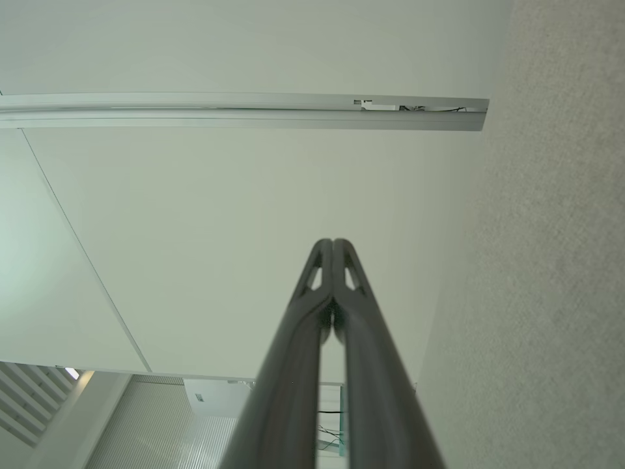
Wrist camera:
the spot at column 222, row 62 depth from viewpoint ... 61.3 cm.
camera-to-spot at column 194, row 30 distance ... 58.4 cm.
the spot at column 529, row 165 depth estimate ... 22.9 cm.
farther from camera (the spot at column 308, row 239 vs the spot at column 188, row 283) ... The spot at column 188, row 283.
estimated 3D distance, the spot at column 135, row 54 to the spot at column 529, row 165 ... 70.1 cm.
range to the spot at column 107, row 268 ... 95.6 cm.
